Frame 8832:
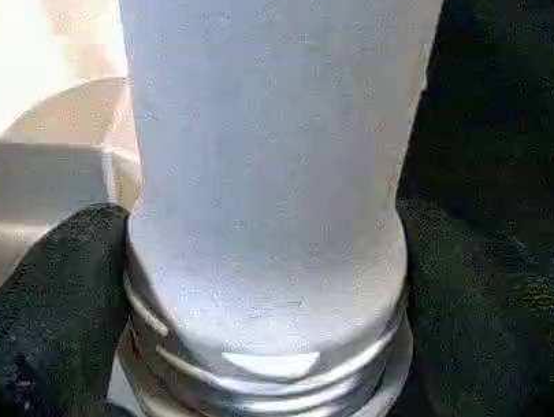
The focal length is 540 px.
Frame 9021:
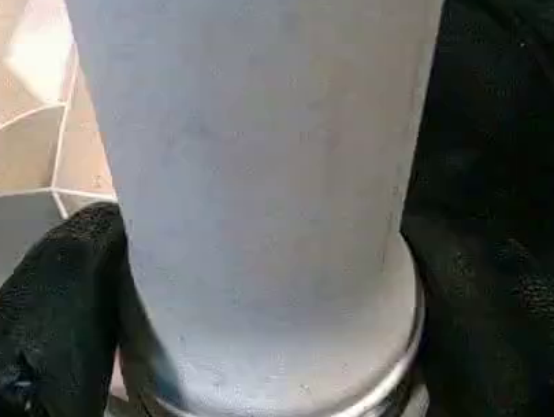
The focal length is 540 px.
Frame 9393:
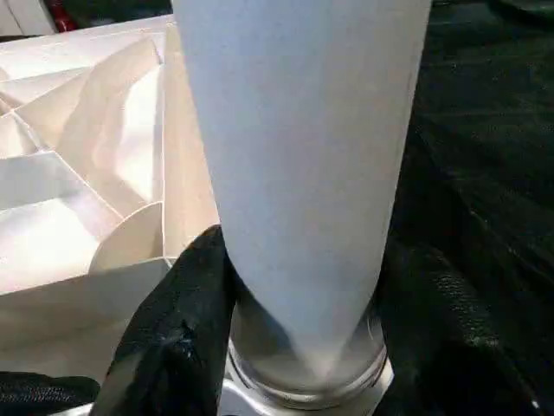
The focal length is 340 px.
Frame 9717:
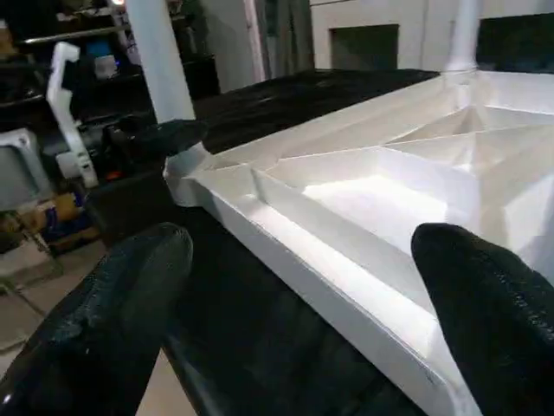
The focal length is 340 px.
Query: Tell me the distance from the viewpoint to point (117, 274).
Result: Looks like 7.1 cm.
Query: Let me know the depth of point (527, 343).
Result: Around 6.1 cm.
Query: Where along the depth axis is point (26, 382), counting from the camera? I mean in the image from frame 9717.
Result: Estimated at 5.1 cm.
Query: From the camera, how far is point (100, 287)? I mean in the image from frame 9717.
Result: Maybe 6.8 cm.
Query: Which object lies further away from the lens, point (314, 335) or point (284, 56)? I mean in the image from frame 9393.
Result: I think point (314, 335).
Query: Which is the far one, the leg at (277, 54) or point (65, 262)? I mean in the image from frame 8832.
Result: point (65, 262)
